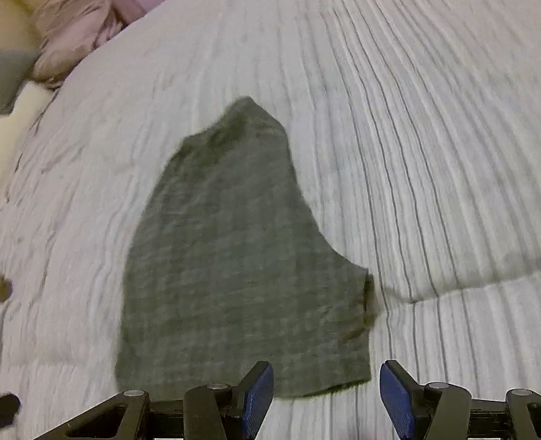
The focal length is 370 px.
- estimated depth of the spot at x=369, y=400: 8.6 inches.
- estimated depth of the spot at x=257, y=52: 22.1 inches.
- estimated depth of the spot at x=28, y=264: 24.5 inches.
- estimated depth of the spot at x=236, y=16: 27.7 inches.
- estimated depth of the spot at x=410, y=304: 9.5 inches.
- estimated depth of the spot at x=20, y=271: 24.8 inches.
